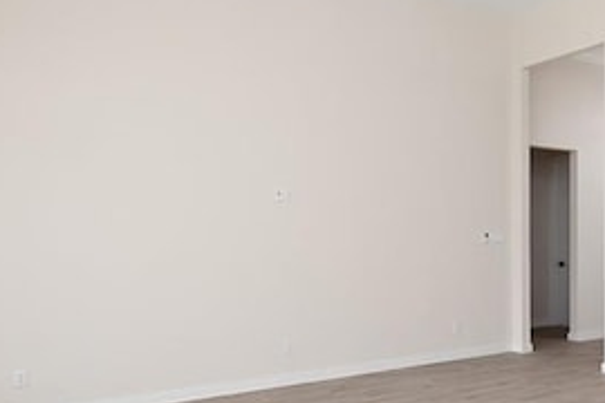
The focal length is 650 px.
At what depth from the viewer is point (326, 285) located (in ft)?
19.2

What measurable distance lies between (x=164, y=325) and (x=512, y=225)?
3659 mm

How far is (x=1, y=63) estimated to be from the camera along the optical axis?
16.2ft

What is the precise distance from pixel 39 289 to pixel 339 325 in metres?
2.35

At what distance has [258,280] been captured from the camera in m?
5.59

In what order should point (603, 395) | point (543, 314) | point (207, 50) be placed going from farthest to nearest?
point (543, 314) → point (207, 50) → point (603, 395)

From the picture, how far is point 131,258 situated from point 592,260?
17.3 ft

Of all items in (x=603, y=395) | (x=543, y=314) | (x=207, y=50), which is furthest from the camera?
(x=543, y=314)

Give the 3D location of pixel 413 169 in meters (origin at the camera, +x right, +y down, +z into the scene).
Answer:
(1.12, -0.31, 6.32)

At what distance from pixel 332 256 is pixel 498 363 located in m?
1.97

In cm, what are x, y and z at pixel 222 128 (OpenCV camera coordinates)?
(-57, -57, 552)

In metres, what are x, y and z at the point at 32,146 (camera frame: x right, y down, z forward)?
(-1.75, -0.35, 4.97)

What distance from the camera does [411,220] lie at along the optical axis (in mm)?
6277

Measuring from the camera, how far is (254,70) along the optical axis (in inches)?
224

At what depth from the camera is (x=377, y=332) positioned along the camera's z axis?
6054mm

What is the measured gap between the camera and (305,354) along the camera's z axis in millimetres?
5737

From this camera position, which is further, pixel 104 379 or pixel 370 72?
pixel 370 72

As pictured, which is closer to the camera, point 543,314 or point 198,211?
point 198,211

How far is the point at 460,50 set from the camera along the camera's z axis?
6.63 meters

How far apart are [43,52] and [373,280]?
3.13 m

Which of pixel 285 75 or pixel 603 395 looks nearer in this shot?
pixel 603 395

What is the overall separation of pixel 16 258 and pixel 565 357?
492 centimetres

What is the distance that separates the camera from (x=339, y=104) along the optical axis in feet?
19.7
